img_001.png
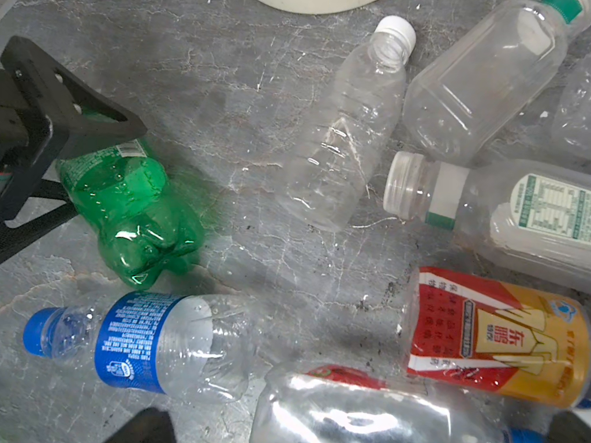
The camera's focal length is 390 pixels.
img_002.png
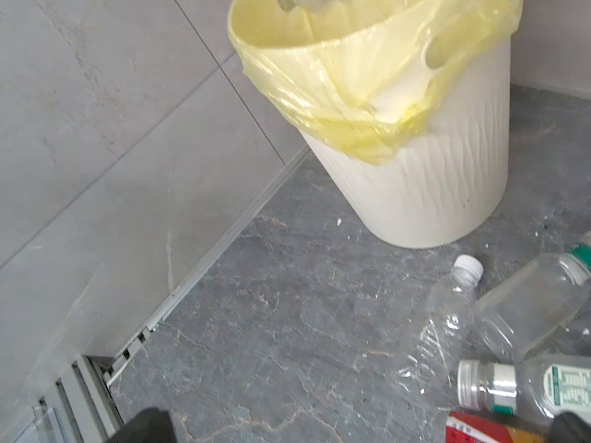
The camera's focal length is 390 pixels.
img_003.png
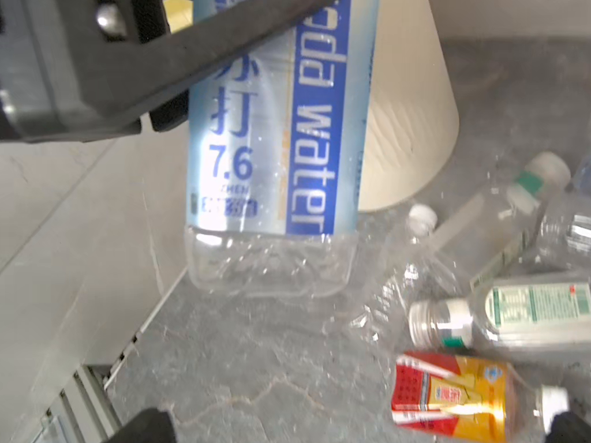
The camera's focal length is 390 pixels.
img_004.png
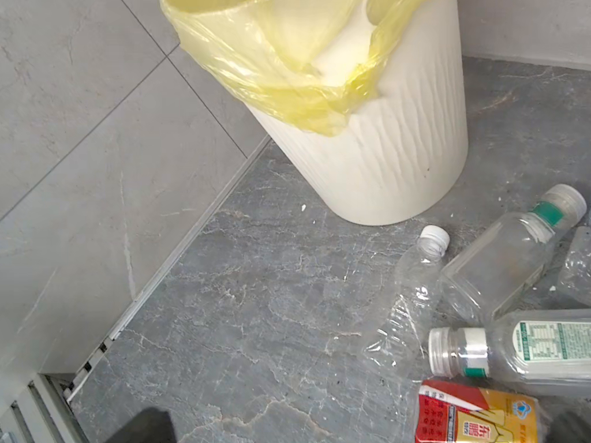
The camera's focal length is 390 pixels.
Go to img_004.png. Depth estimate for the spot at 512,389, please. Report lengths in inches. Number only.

12.3

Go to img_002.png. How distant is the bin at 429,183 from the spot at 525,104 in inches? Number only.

11.1

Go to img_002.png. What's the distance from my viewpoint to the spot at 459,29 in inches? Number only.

9.7

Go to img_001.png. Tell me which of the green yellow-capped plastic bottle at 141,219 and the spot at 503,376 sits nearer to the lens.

spot at 503,376

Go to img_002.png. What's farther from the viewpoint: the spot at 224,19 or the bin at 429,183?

spot at 224,19

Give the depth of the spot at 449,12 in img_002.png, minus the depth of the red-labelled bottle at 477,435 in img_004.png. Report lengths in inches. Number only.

-1.6

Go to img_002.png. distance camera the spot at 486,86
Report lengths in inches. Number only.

12.2

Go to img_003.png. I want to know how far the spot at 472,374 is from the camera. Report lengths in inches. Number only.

11.3

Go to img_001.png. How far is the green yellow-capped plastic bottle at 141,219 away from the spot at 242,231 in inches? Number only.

2.7

